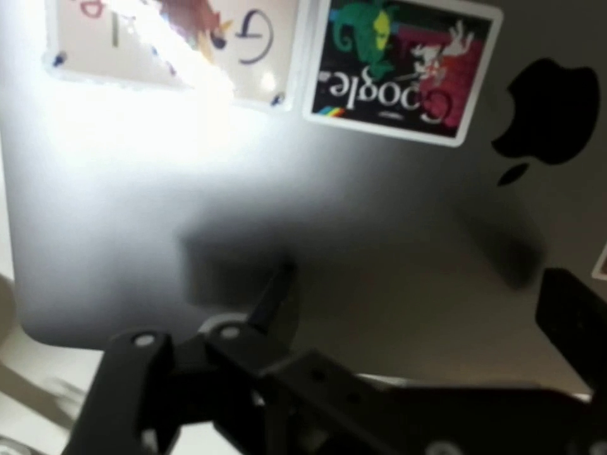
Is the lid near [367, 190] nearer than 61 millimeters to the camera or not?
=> no
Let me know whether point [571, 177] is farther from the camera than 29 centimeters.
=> no
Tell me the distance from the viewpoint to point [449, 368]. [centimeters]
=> around 17.8 centimeters
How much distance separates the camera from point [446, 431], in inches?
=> around 2.8 inches
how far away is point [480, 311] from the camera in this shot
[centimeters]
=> around 16.8 centimeters
